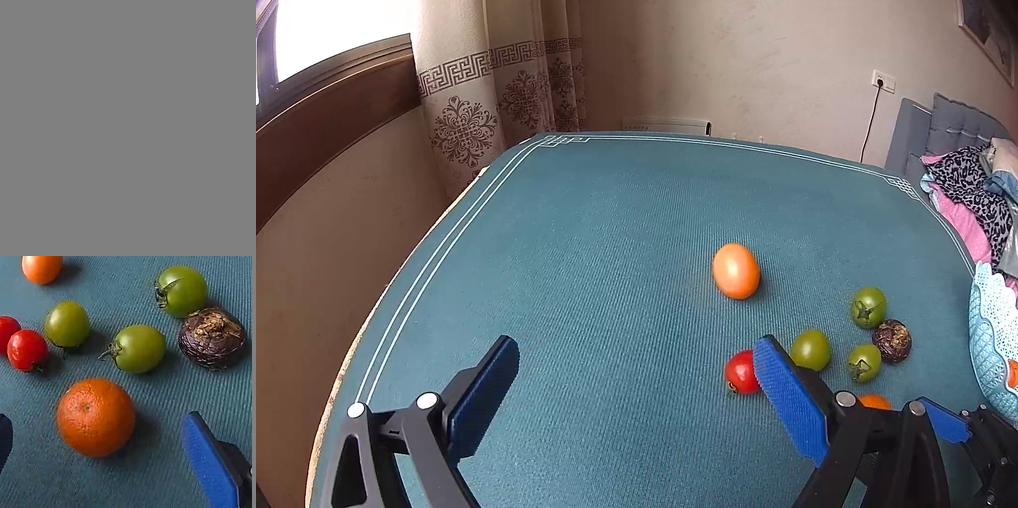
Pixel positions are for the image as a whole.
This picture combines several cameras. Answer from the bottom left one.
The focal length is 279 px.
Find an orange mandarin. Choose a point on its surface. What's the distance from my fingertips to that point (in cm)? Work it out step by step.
Where the fingertips would meet: at (99, 420), depth: about 12.9 cm
Orange mandarin: at (95, 417), depth: about 12.2 cm
Forward = object depth - fingertip depth = 12.2 - 12.9 = -0.7 cm
Right of the fingertips: about -0.2 cm
Down from the fingertips: about -0.4 cm
Straight-line distance = sqrt(forward^2 + right^2 + down^2) = sqrt((-0.7)^2 + (-0.2)^2 + (-0.4)^2) = 0.8 cm
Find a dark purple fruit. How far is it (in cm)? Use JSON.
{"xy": [212, 338], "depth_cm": 14.6}
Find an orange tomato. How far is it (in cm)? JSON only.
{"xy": [42, 260], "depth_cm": 22.1}
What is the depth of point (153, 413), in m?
0.148
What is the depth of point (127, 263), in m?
0.237
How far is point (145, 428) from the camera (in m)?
0.144
